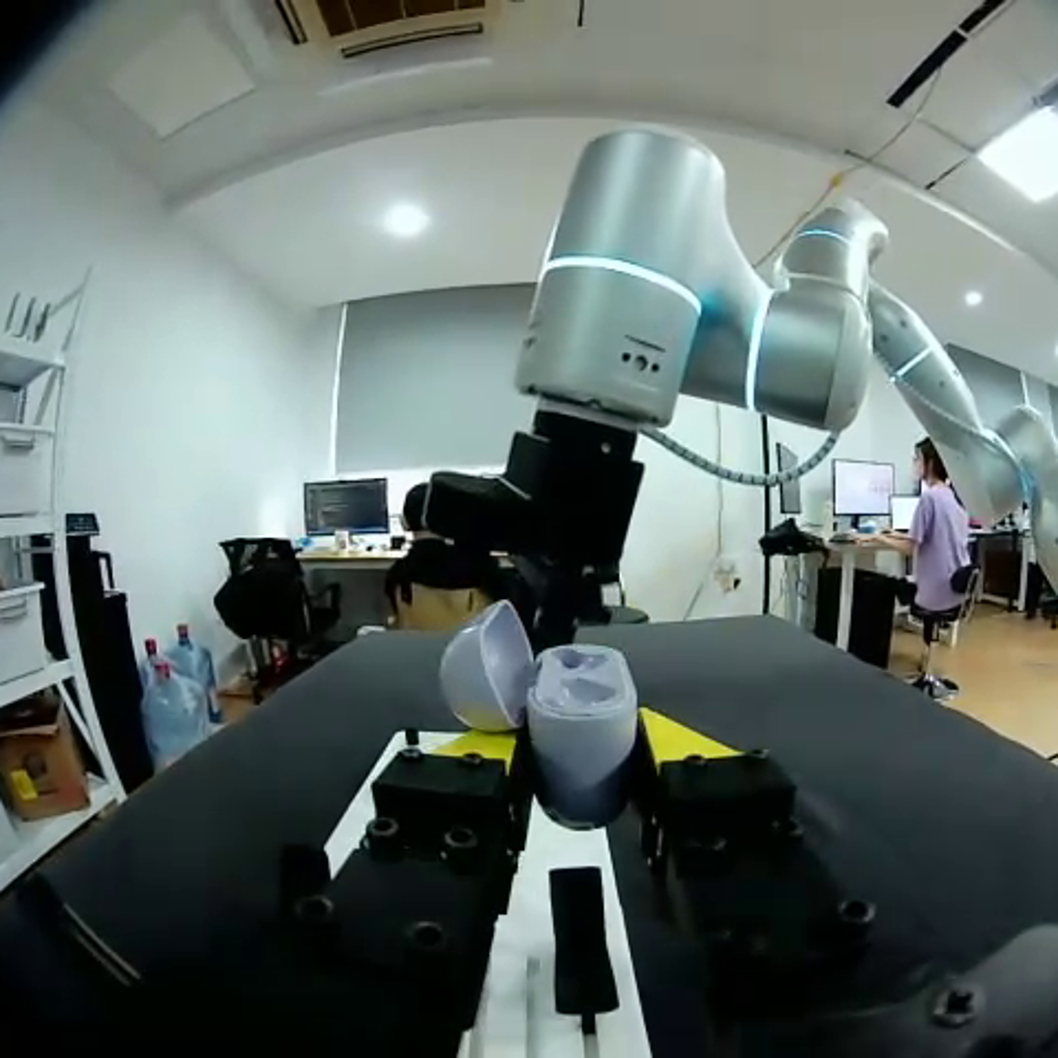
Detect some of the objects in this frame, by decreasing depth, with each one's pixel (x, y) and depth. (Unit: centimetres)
computer monitor: [362, 505], 253.5 cm
computer monitor: [860, 488], 244.6 cm
computer monitor: [902, 508], 234.3 cm
computer monitor: [790, 492], 222.6 cm
black computer tower: [873, 594], 201.2 cm
black office chair: [265, 600], 167.5 cm
black office chair: [966, 580], 150.4 cm

